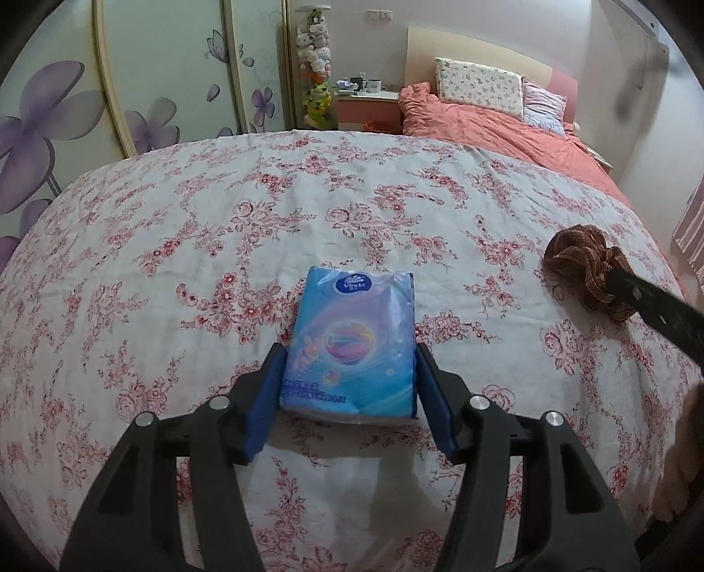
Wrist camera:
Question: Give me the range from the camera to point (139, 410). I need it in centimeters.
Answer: Roughly 9.9 centimeters.

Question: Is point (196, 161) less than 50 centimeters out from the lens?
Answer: Yep.

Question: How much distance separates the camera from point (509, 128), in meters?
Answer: Roughly 1.191 meters.

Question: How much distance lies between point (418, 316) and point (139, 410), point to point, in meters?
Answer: Roughly 0.160 meters.

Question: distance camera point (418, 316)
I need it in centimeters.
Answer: Roughly 14.0 centimeters.

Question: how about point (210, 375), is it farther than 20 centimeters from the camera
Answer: Nope.

